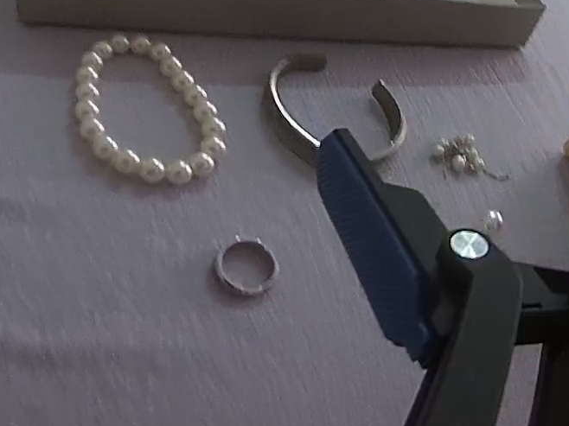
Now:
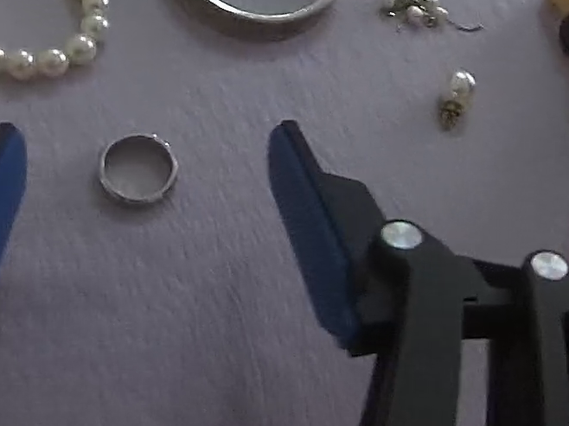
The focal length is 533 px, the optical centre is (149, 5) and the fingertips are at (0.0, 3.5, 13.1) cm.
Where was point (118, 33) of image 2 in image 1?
[228, 153]
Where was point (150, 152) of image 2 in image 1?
[255, 255]
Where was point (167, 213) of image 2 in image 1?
[266, 305]
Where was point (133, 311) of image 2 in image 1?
[237, 380]
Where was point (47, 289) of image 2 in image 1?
[168, 356]
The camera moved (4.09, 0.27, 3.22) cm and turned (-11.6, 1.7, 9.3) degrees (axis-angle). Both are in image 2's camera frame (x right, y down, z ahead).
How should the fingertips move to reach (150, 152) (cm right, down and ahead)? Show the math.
In image 1: (255, 255)
Lens distortion: too large to triangulate
Depth by eye ~ 14.4 cm
Right of the camera = (x - centre x) * depth / focal length = (150 - 149) * 14.4 / 533 = 0.0 cm
Down from the camera = (y - centre y) * depth / focal length = (152 - 5) * 14.4 / 533 = 4.0 cm
Offset = (right, down, depth) - fingertips = (0.0, 4.0, 14.4) - (0.0, 3.5, 13.1) = (0.0, 0.5, 1.3) cm
Would the fingertips close on that exact spot? maybe
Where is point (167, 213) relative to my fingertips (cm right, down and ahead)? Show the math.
In image 1: (266, 305)
Lens distortion: too large to triangulate
Depth by eye ~ 13.3 cm
Right of the camera ~ 0.5 cm
Down from the camera ~ 5.5 cm
Offset = (right, down, depth) - fingertips = (0.5, 5.5, 13.3) - (0.0, 3.5, 13.1) = (0.5, 2.0, 0.2) cm
Would the fingertips close on that exact spot? no
